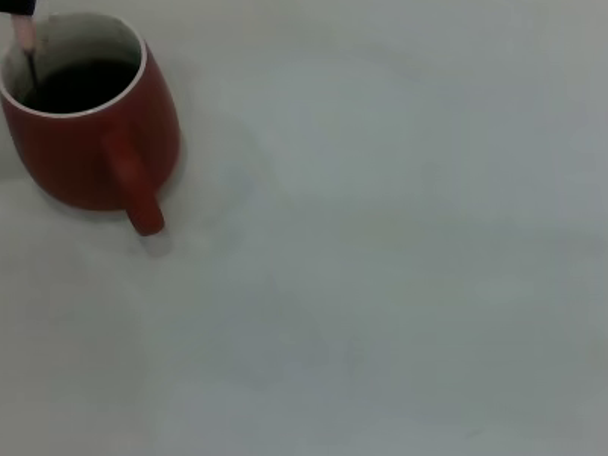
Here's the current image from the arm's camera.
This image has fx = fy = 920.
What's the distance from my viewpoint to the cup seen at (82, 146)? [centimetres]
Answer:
Its depth is about 53.9 cm.
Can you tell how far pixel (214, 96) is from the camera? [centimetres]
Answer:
That's 62.1 cm.
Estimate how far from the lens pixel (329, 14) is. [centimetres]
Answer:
It's about 66.1 cm away.
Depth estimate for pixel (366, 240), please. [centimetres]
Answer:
Looks like 55.8 cm.
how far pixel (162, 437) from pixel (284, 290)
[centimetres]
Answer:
They're about 11.0 cm apart.
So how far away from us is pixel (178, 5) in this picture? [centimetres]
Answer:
That's 66.7 cm.
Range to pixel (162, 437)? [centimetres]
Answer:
Roughly 49.0 cm.
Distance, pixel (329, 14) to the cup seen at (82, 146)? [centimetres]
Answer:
Best guess: 21.6 cm.
